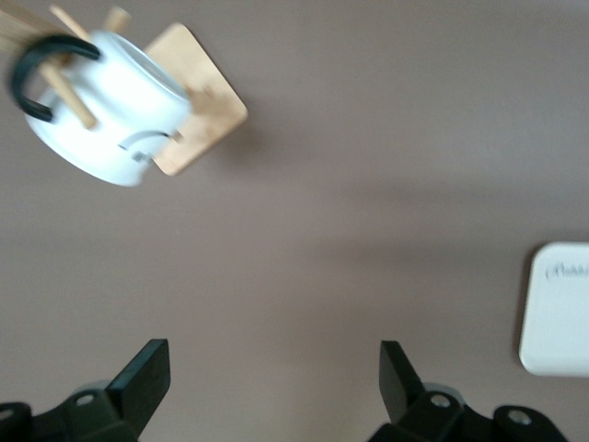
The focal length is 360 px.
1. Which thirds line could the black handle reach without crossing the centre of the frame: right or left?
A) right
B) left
B
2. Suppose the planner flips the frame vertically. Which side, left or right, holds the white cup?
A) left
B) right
A
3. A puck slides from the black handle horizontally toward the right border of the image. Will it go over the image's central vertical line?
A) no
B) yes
B
